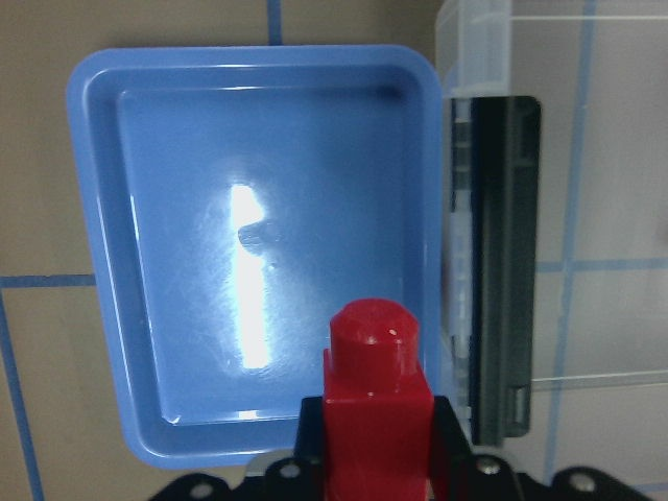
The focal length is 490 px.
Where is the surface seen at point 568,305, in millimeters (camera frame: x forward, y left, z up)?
(454, -210, -52)

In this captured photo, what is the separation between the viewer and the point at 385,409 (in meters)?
0.134

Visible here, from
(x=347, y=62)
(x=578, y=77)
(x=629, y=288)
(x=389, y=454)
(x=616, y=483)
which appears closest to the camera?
(x=616, y=483)

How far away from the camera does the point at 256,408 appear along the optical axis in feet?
1.490

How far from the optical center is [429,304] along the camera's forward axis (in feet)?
1.304

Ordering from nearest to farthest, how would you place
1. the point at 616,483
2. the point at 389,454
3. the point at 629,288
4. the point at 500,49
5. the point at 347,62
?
the point at 616,483 → the point at 389,454 → the point at 500,49 → the point at 347,62 → the point at 629,288

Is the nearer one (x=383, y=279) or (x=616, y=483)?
(x=616, y=483)

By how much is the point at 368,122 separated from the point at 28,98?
254 millimetres

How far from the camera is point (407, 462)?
13.8 cm

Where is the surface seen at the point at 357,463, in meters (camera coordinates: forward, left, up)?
(0.137, -0.004, -0.060)

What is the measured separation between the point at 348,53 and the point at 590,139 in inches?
8.60

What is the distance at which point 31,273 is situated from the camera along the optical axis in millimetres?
401

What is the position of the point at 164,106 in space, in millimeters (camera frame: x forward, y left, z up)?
(365, 133, 107)

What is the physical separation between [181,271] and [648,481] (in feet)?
1.767

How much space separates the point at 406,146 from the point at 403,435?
284mm

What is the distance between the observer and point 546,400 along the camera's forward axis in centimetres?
48.3

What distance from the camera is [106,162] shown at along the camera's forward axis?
0.359m

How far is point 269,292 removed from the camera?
42.1 cm

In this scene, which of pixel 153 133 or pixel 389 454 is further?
pixel 153 133

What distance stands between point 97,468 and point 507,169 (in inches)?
18.20

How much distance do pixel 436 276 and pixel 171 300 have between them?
22.3 centimetres

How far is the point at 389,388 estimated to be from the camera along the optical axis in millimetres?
136

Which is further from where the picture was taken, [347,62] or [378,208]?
[378,208]
